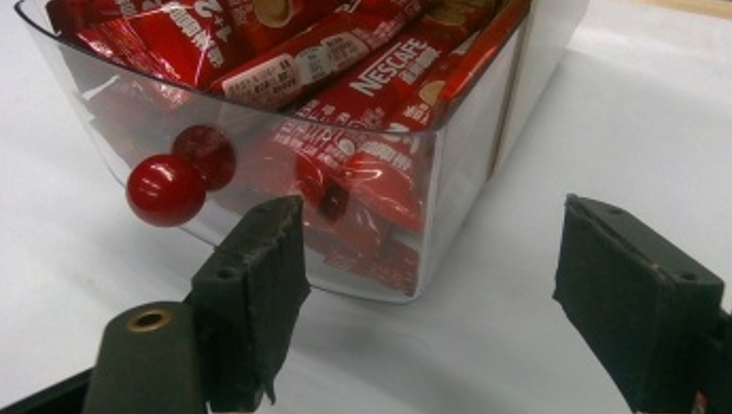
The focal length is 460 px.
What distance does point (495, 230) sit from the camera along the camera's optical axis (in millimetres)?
174

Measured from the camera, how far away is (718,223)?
172mm

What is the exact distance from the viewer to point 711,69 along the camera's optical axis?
247mm

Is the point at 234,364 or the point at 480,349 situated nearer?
the point at 234,364

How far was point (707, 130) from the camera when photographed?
211 mm

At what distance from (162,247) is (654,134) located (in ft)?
0.720

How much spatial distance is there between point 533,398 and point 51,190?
19.9 centimetres

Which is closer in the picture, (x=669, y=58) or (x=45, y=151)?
(x=45, y=151)

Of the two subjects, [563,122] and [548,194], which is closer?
[548,194]

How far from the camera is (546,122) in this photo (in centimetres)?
21.8

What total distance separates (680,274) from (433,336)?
0.294 ft

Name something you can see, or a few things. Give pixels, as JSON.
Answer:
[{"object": "red coffee sachets", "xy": [312, 45]}, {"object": "red knob", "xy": [164, 190]}, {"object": "clear drawer", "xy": [291, 153]}]

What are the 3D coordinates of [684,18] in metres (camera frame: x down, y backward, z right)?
(-0.125, -0.290, 0.211)

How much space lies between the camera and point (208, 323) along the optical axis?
0.229 ft

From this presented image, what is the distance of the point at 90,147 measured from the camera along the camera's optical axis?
21.3cm

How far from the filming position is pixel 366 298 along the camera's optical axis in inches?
5.95

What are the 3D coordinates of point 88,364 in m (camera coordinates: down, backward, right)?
(0.047, -0.144, -0.084)

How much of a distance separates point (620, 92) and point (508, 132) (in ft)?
0.405
